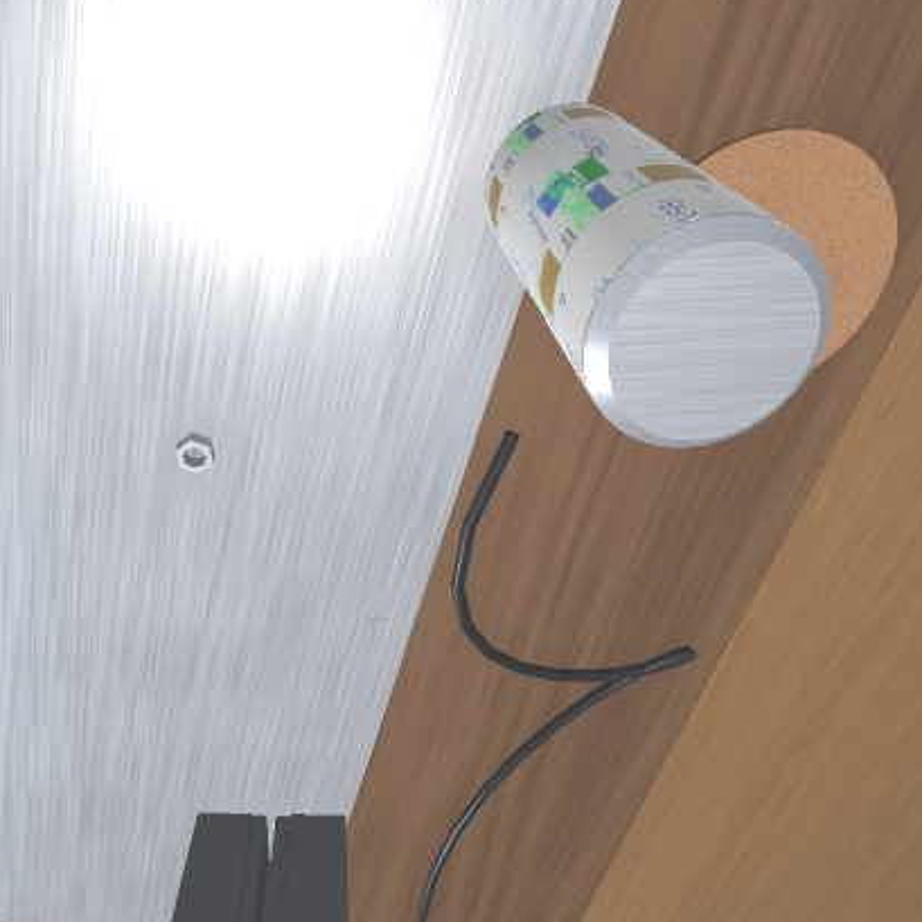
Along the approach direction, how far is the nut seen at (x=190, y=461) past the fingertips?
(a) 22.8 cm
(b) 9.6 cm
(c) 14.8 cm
(a) 22.8 cm
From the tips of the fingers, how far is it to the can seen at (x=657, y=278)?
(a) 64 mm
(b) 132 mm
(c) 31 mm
(b) 132 mm
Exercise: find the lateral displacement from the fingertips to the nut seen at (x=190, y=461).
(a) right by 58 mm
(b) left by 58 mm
(b) left by 58 mm
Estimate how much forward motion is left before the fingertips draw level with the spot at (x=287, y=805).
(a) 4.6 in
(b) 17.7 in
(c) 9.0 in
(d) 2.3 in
(c) 9.0 in
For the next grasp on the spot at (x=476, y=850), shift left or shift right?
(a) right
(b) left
(a) right
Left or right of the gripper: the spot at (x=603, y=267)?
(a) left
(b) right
(b) right
